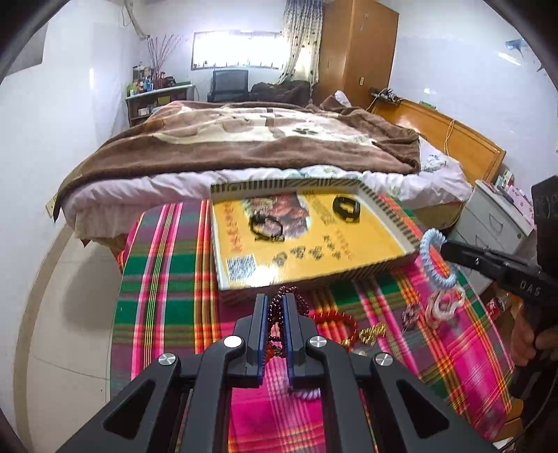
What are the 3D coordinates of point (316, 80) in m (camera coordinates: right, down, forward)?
(0.484, -1.987, 2.011)

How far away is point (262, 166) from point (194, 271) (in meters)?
0.45

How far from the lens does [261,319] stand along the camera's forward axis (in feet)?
0.31

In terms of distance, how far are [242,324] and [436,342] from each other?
285 millimetres

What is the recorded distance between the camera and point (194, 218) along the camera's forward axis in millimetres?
350

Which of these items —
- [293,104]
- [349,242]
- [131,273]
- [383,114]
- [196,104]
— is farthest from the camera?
[293,104]

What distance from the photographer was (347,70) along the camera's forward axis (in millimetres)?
1476

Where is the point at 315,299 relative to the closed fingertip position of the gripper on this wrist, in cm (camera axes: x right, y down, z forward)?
(4.8, 3.4, 13.0)

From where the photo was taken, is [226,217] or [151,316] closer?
[151,316]

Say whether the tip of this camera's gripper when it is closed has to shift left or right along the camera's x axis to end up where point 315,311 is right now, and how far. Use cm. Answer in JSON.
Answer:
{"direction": "right", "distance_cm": 4.6}

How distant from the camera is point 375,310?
25.3 centimetres

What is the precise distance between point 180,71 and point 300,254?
2.76m

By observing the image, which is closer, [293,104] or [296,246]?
[296,246]

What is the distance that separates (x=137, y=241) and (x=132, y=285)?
89 mm

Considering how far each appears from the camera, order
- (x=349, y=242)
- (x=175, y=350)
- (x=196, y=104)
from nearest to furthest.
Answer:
(x=175, y=350) → (x=349, y=242) → (x=196, y=104)

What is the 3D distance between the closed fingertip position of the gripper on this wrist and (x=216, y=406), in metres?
0.09

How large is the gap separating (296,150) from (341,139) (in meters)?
0.40

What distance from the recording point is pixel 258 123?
1.01m

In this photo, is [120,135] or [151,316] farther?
[120,135]

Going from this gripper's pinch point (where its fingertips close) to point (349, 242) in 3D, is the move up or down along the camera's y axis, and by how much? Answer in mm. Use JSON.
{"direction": "up", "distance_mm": 37}

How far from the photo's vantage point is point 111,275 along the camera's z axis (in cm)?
79.2

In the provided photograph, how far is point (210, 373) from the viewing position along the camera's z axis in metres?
0.06

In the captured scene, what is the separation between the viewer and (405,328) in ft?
0.76

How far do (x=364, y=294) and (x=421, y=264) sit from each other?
0.500ft

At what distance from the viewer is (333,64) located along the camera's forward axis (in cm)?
161.9

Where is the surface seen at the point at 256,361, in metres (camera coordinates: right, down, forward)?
(-0.008, 0.045, 0.073)

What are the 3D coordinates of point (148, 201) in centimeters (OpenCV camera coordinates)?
(-35.0, -11.7, 50.3)
